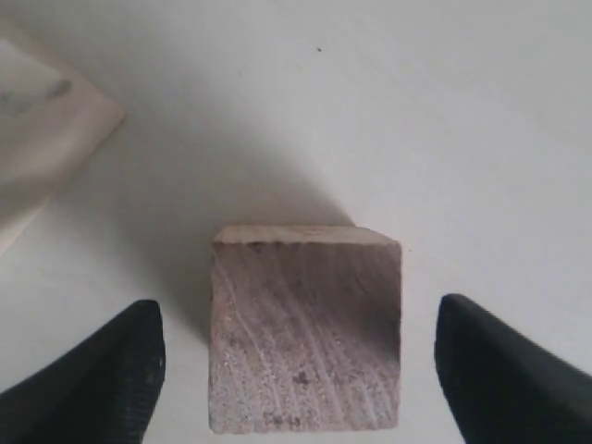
greater camera distance (pixel <88, 299>, pixel <388, 300>)	Pixel <88, 299>
estimated depth of pixel <172, 221>	16.3 centimetres
pixel <388, 300> / pixel <175, 215> distance	8.4 centimetres
distance pixel <172, 221> to pixel <88, 299>	4.0 centimetres
farther of pixel <43, 156> and pixel <125, 421>	Pixel <43, 156>
distance from camera to pixel <175, 215>	16.3 centimetres
depth of pixel <118, 368>	9.3 centimetres
dist pixel <118, 368> to pixel <43, 156>	7.4 centimetres
